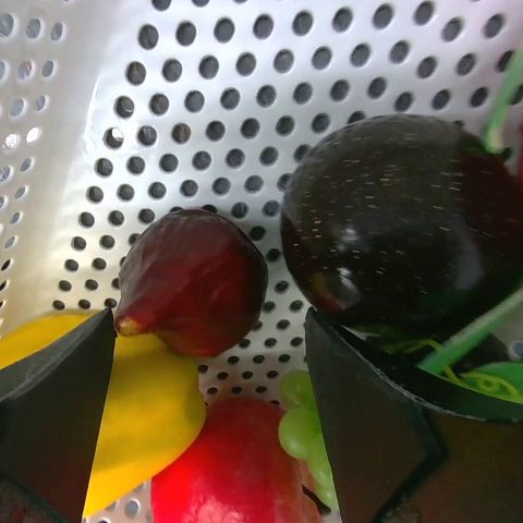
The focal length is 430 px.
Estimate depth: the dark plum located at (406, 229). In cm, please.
Looks like 10.5 cm.
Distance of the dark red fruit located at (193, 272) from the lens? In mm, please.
130 mm or so.
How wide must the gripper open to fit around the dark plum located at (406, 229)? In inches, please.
Maybe 2.4 in.
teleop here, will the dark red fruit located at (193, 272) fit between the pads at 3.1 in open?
yes
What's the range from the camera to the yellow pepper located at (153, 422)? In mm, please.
138 mm or so.
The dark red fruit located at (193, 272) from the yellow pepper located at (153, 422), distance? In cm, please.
That's roughly 5.1 cm.
